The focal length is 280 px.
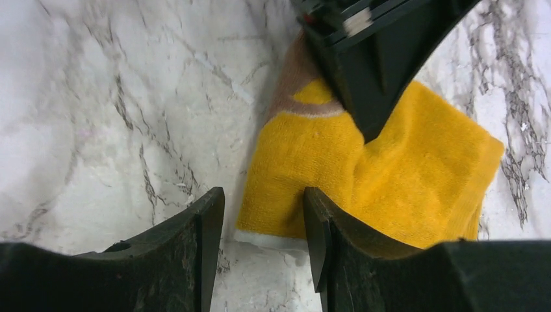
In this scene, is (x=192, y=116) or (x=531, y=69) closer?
(x=192, y=116)

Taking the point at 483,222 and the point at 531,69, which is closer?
the point at 483,222

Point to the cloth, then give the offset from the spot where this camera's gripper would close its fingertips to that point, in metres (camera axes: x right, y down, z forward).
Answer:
(390, 176), offset (0.080, -0.006, 0.035)

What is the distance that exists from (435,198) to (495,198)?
0.10 metres

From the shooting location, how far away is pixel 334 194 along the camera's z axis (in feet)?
0.50

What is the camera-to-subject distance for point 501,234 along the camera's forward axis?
0.777 feet

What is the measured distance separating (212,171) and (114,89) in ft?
0.23

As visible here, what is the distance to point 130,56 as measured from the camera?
15.7 centimetres

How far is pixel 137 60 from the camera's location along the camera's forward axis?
0.519 feet

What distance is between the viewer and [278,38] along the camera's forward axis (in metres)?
0.19

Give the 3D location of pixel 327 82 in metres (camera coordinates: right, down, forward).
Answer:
(0.028, -0.042, 0.158)

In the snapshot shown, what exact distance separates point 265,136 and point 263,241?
56 millimetres

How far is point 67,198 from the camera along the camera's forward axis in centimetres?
14.2

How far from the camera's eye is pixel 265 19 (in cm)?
18.5

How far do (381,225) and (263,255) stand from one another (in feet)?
0.25

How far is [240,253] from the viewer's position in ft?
0.55

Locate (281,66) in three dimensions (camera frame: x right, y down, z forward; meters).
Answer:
(0.003, -0.060, 0.186)
